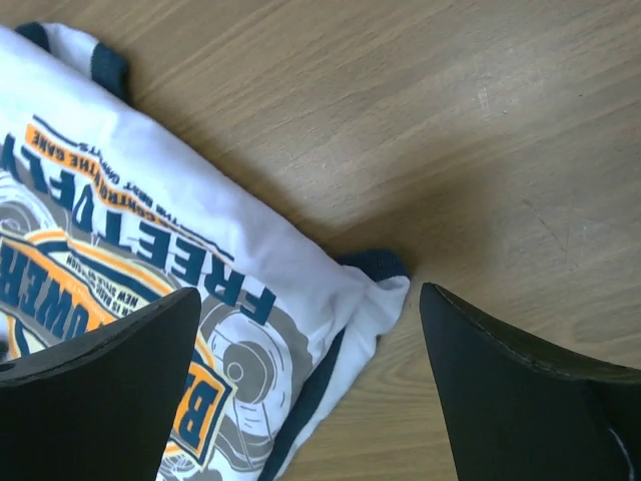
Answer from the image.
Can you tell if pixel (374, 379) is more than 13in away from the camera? No.
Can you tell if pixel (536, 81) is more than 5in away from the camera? Yes.
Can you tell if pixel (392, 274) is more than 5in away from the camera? Yes.
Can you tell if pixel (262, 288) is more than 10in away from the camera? No.
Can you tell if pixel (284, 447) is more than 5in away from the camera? Yes.
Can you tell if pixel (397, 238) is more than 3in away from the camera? Yes.
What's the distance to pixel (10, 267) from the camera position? 9.9in.
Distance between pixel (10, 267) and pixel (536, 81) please 12.4in.
